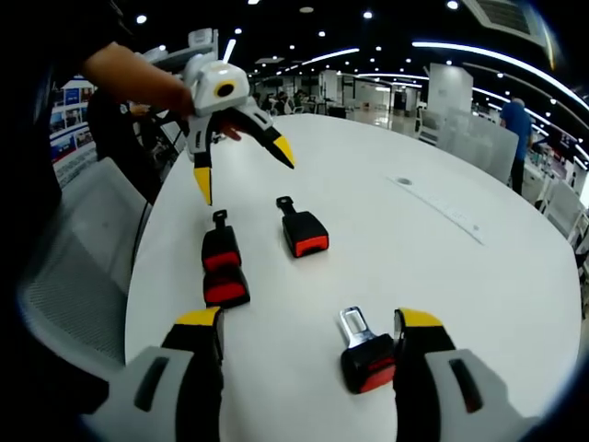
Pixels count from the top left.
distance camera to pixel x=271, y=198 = 378 mm
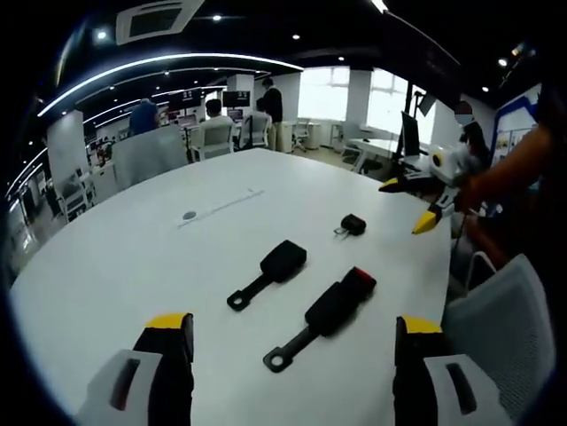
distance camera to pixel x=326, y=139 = 4576 mm
